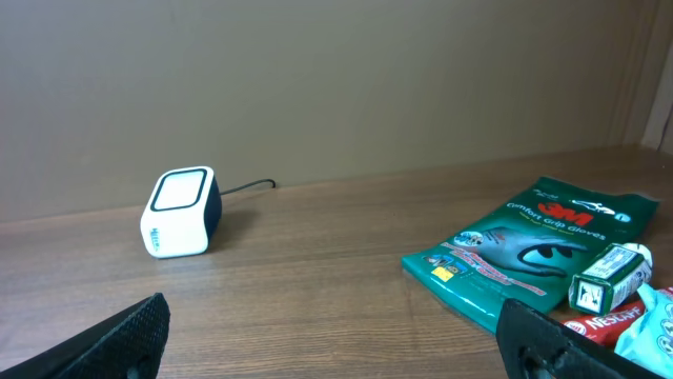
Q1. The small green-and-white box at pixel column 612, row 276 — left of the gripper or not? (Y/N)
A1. N

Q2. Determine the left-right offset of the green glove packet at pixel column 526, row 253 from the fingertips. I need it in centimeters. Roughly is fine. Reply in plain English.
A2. My estimate is 21 cm to the right.

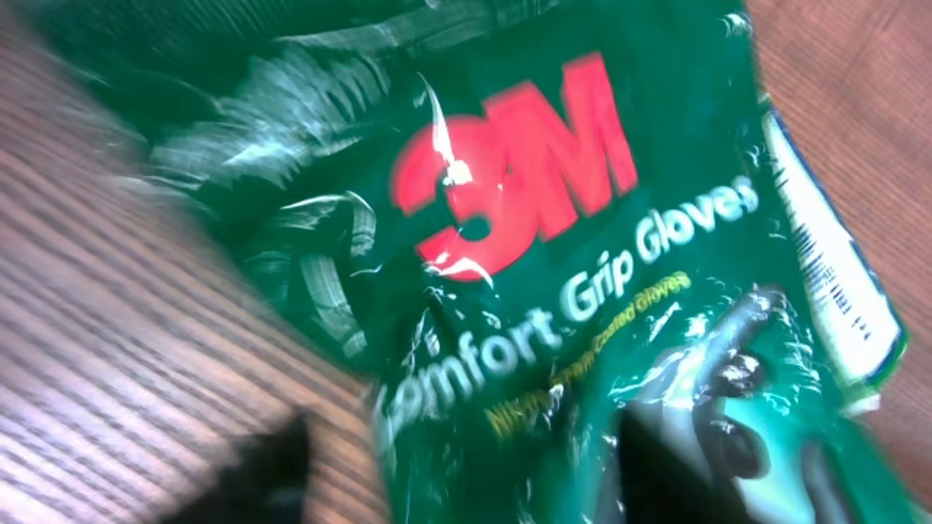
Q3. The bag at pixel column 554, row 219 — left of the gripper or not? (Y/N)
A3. N

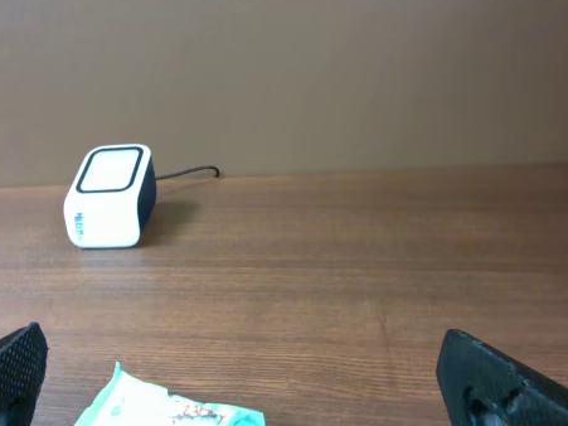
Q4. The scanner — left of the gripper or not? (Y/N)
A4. Y

